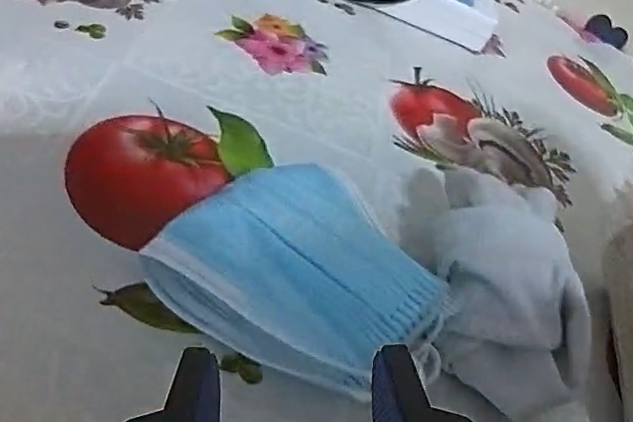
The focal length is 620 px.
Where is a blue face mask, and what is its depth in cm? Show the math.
Location: (283, 268)
Edge pixels: (242, 353), (376, 227)
Apparent size = sqrt((376 - 242)^2 + (353 - 227)^2) = 184 px
True size ≈ 5.9 cm
Distance from the camera = focal length * true size / apparent size = 620 * 5.9 / 184 = 19.9 cm
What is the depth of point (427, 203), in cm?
27.2
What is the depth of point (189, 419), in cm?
9.4
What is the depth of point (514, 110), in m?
0.357
